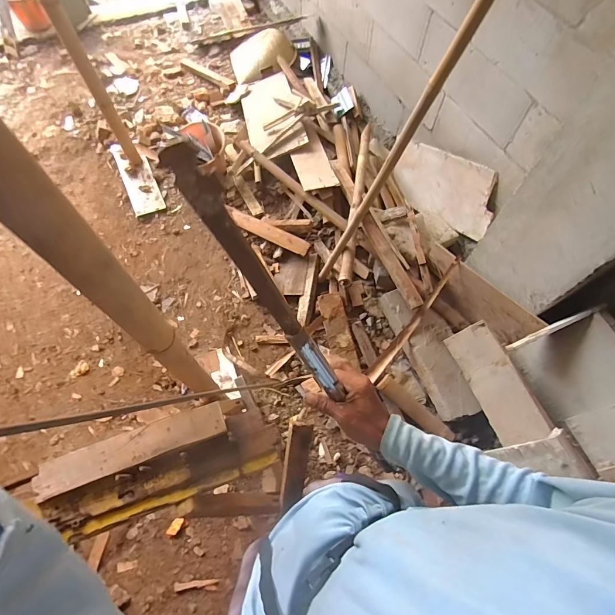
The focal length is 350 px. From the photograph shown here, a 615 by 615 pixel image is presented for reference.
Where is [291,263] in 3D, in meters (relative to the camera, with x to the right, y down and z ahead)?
(-0.073, -0.203, 1.668)

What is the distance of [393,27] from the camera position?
1.642m

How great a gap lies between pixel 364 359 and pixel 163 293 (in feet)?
3.235

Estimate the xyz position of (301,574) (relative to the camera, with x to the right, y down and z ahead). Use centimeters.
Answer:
(-0.6, 31.8, 41.5)

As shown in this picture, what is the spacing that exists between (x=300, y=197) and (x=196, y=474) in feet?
4.572

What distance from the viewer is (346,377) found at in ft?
1.570

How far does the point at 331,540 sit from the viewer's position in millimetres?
437

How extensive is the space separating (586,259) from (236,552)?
1490mm

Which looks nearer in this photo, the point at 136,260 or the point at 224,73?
the point at 136,260

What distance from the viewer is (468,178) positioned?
1504mm

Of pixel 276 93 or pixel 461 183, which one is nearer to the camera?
pixel 461 183

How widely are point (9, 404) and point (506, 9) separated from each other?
228.2 cm

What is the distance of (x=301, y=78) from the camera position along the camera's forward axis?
221.9cm

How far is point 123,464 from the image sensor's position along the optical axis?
630 millimetres

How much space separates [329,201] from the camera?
1.751m

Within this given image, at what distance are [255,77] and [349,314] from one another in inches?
64.44

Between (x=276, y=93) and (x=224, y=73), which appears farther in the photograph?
(x=224, y=73)

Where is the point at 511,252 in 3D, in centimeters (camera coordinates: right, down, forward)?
(72.9, -19.4, 124.7)

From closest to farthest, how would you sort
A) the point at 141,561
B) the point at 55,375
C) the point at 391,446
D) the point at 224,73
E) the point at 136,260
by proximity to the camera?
the point at 391,446, the point at 141,561, the point at 55,375, the point at 136,260, the point at 224,73

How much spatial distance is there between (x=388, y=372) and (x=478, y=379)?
0.345 meters

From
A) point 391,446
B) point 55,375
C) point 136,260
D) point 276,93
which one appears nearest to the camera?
point 391,446

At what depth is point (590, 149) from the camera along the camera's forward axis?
90.0cm

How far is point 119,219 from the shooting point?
189.1 cm
